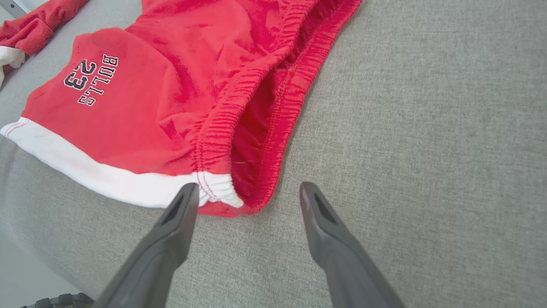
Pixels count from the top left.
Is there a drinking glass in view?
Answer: No, there is no drinking glass in view.
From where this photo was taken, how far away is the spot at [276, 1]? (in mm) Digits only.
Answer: 178
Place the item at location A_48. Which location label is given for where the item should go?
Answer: A_48
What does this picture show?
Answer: A red garment with white trim and dark lettering lies on a grey surface, with two dark gripper fingers reaching in from the bottom edge.
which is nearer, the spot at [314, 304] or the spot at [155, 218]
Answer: spot at [314, 304]
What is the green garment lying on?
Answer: The garment is red, not green, and it is lying on a grey surface.
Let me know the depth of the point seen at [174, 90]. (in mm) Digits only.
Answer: 184
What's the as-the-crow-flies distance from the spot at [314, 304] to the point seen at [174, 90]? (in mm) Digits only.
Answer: 162
